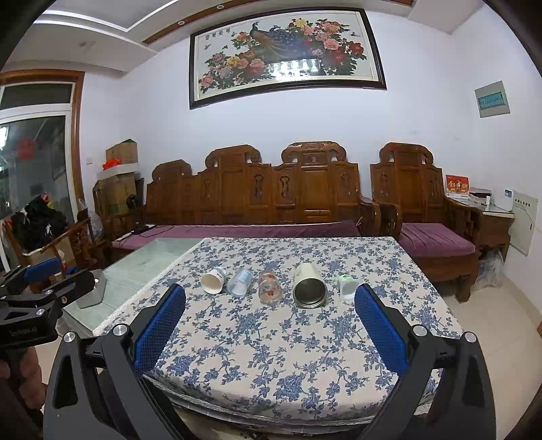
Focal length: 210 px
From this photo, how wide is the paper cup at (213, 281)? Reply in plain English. roughly 0.090 m
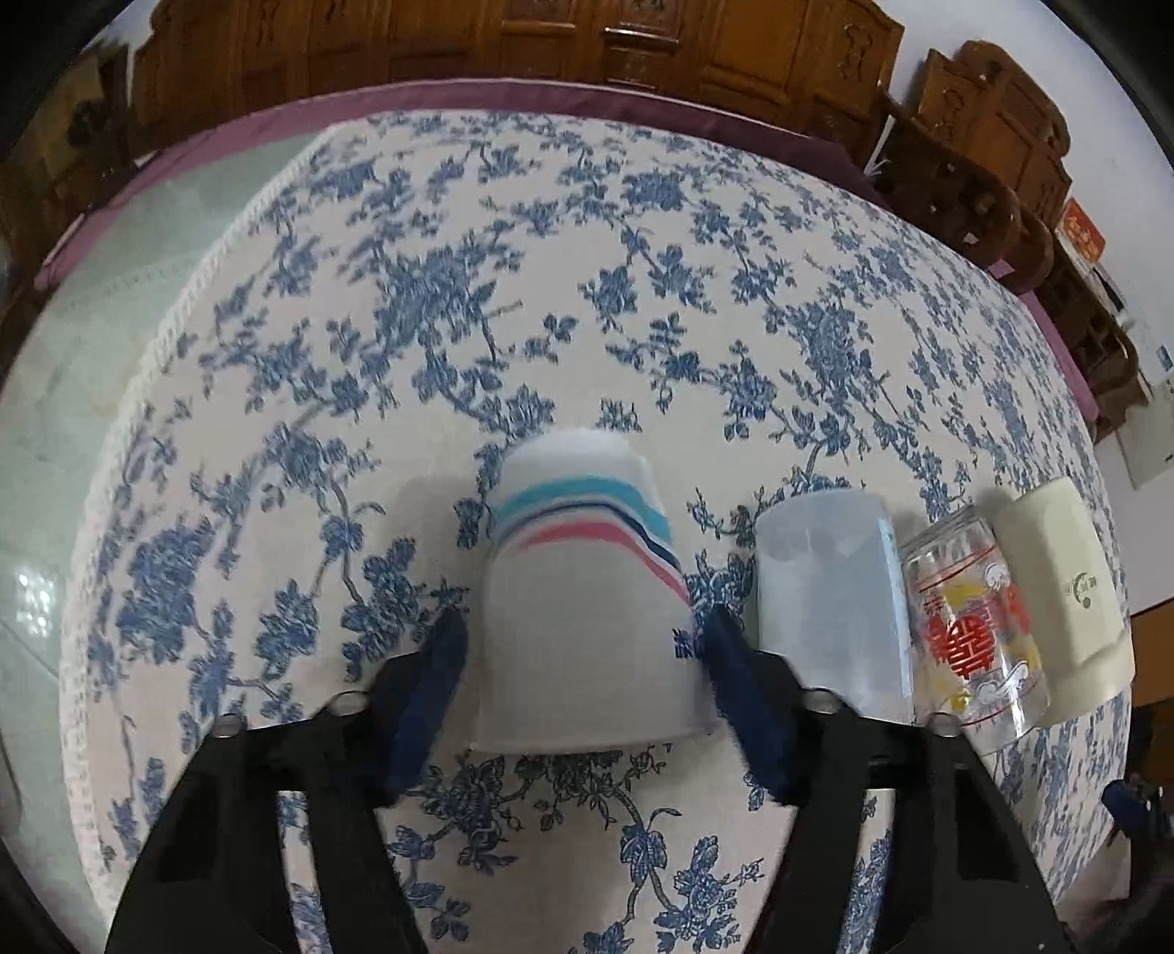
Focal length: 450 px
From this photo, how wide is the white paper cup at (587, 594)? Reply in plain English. roughly 0.052 m
